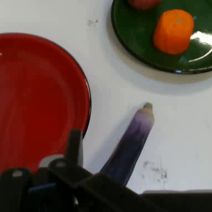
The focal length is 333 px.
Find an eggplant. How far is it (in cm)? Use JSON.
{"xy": [129, 146], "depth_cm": 43.9}
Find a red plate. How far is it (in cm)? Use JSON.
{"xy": [33, 113], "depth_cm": 49.8}
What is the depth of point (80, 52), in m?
0.555
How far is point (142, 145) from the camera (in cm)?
45.0
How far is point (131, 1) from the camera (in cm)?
56.6
